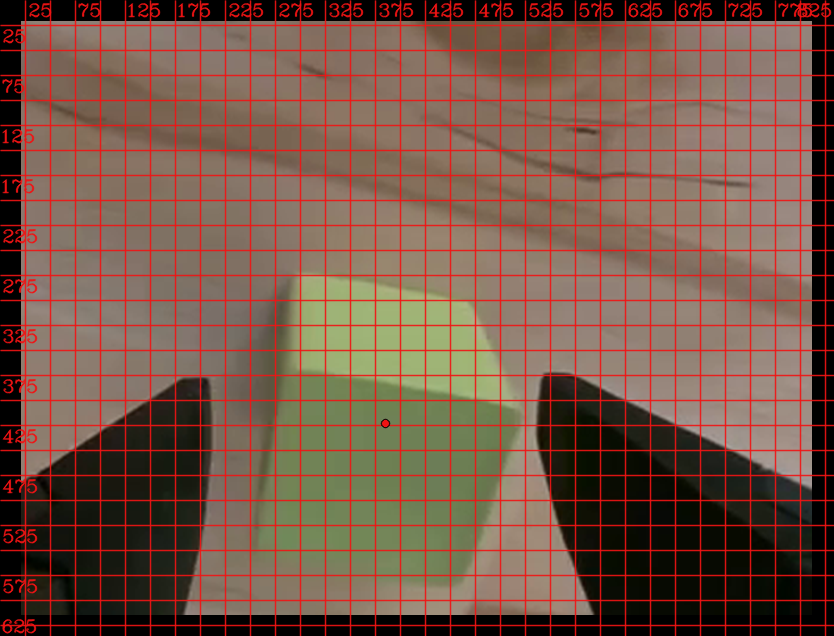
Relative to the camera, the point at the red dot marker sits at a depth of 9.3 cm.
